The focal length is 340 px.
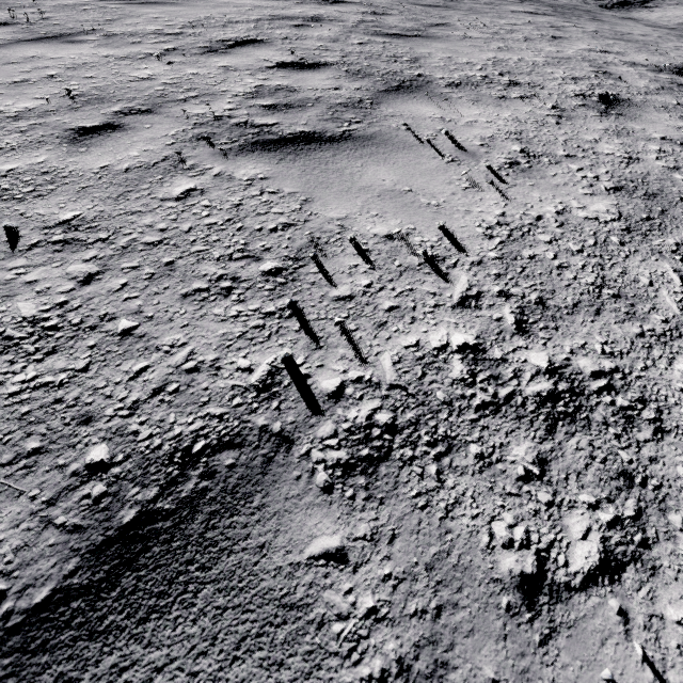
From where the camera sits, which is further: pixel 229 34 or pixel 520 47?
pixel 520 47

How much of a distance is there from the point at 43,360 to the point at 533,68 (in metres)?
5.73

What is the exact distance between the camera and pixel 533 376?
49.6 inches

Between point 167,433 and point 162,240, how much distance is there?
1.02 m

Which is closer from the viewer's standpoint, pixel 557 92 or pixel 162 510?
pixel 162 510

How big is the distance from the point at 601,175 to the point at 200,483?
3.02 meters

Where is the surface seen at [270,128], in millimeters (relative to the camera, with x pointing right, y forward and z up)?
(-530, 2551, 1590)

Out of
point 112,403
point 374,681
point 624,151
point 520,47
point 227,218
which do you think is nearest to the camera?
point 374,681

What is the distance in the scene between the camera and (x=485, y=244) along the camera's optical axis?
175 cm

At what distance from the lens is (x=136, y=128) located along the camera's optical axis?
241 cm

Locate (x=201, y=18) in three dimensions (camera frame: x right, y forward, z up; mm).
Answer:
(-2002, 4871, 4605)

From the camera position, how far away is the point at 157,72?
324 centimetres

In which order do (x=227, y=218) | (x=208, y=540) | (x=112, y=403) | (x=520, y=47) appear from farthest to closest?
(x=520, y=47) → (x=227, y=218) → (x=112, y=403) → (x=208, y=540)

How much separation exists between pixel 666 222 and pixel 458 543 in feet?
7.47

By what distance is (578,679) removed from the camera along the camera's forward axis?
0.76 meters

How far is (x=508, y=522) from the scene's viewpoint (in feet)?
3.11

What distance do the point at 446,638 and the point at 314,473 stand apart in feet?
1.61

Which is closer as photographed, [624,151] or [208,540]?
[208,540]

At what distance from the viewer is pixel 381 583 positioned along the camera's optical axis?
0.85 meters

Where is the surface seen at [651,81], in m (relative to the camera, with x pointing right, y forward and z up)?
(3.96, 4.37, 3.32)

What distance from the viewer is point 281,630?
2.57 ft

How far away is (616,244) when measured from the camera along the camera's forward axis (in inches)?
71.3

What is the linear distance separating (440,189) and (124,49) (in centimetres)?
406
